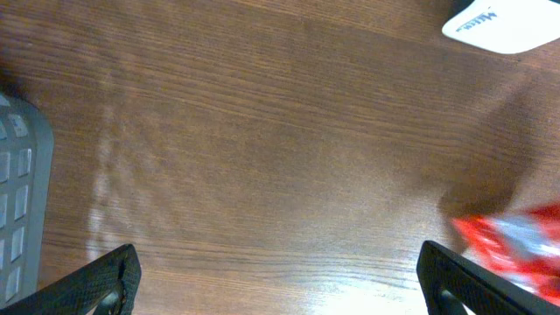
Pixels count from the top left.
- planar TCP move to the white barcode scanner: right: 7.8 in / up: 2.6 in
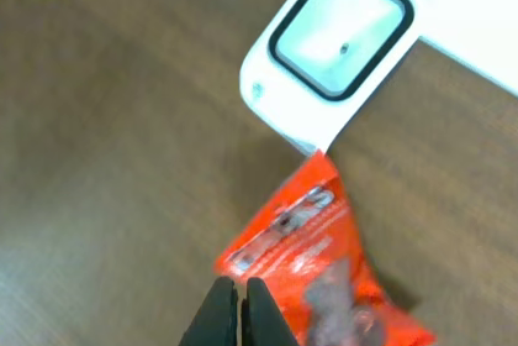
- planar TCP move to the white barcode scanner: right: 2.8 in / up: 1.2 in
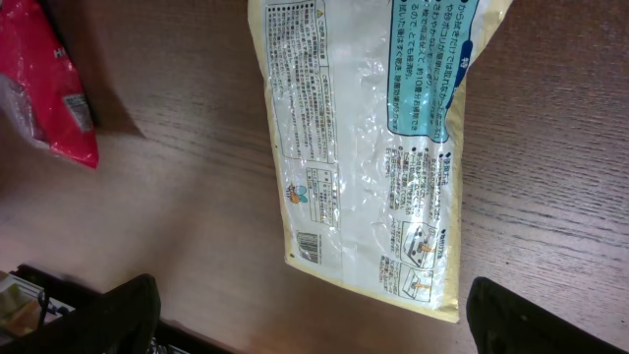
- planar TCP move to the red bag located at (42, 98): left: 8.3 in / up: 0.9 in
